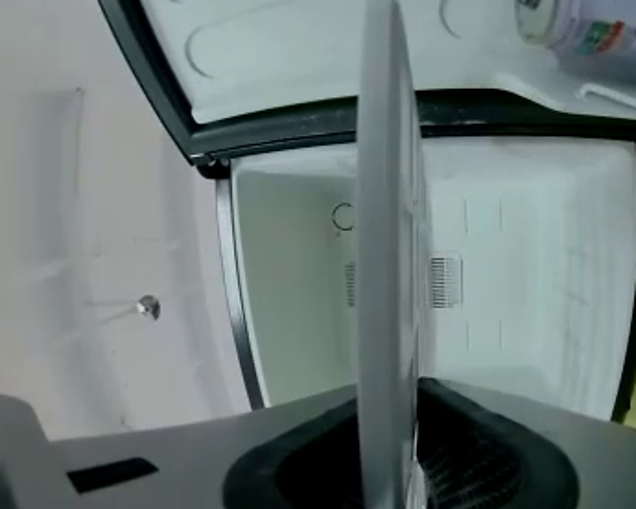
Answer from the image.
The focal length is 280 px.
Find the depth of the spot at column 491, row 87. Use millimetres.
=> 127 millimeters.
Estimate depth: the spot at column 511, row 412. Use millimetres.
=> 63 millimeters.
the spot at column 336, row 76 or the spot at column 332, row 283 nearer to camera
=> The spot at column 336, row 76.
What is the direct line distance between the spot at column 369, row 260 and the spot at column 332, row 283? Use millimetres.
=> 435 millimeters.
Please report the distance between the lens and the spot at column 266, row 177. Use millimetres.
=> 326 millimeters.
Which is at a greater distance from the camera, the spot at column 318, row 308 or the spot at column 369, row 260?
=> The spot at column 318, row 308.
